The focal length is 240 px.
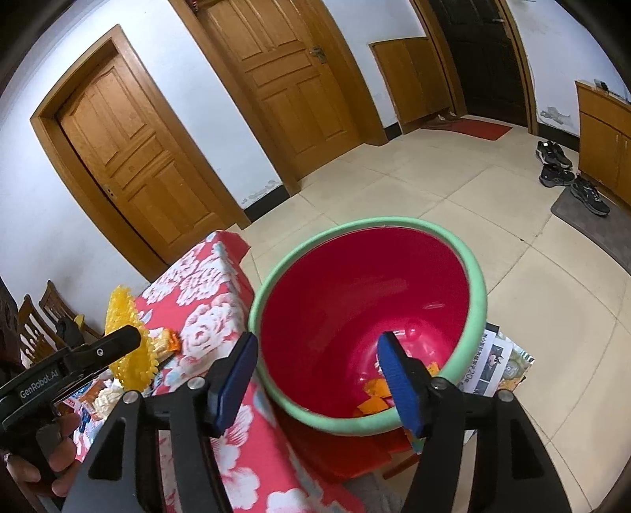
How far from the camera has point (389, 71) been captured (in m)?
1.395

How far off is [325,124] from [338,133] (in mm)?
147

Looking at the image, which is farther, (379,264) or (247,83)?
(247,83)

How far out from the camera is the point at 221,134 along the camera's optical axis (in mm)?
1328

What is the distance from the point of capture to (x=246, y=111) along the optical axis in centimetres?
130.0

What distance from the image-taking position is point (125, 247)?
1.452 meters

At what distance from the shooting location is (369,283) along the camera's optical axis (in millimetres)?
360

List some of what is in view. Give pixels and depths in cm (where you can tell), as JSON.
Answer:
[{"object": "basin", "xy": [478, 299], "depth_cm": 15.2}, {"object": "net", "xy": [138, 369]}]

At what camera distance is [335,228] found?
1.020 ft

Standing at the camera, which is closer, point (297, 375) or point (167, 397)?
point (167, 397)

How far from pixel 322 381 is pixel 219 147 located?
158.6cm

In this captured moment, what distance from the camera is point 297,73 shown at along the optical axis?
4.655 feet

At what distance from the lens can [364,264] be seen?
0.335m

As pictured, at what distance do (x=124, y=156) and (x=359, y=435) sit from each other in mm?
2136

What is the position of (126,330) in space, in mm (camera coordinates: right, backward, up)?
(-139, -133, -41)

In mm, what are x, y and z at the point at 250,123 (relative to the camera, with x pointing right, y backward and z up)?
(-445, -1363, 1014)

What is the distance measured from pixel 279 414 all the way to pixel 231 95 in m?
1.720

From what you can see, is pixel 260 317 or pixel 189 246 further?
pixel 189 246
